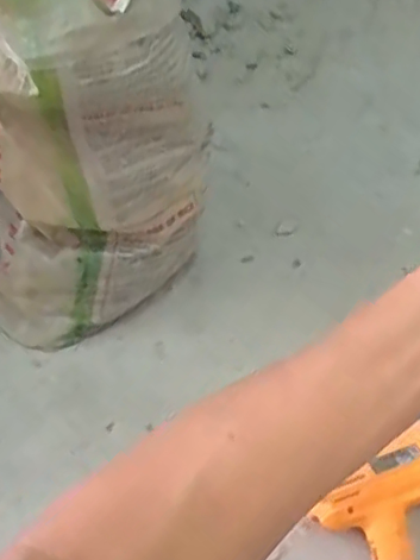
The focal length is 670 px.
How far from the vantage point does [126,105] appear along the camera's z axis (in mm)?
694

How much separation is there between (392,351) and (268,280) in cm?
66.3

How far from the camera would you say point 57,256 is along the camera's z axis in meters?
0.833

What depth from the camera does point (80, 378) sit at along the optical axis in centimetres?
83.3

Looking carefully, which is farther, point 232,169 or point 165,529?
point 232,169

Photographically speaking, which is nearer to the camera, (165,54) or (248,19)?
(165,54)

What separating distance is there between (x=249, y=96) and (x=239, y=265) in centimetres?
52.0

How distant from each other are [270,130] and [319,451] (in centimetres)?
103.1

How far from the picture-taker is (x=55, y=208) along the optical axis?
0.781 m

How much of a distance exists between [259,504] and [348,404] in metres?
0.060

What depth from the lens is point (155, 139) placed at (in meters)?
0.747

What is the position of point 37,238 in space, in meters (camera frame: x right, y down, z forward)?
(-0.215, -0.052, 0.827)

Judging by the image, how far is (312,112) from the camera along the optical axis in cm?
132.9

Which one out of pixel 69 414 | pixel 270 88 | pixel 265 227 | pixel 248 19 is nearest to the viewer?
pixel 69 414

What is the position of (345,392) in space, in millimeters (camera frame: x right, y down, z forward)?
(61, 51, 305)

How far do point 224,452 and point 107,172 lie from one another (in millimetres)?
489

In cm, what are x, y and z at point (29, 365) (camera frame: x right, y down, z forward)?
(-24.8, 11.8, 90.6)

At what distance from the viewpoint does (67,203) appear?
771 mm

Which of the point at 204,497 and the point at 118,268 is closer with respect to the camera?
the point at 204,497

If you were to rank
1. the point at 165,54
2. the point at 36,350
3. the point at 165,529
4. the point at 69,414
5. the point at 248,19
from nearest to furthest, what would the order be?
the point at 165,529 < the point at 165,54 < the point at 69,414 < the point at 36,350 < the point at 248,19

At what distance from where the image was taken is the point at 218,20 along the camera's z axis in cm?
161.5

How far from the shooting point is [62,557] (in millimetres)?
276

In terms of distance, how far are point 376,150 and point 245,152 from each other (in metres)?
0.238
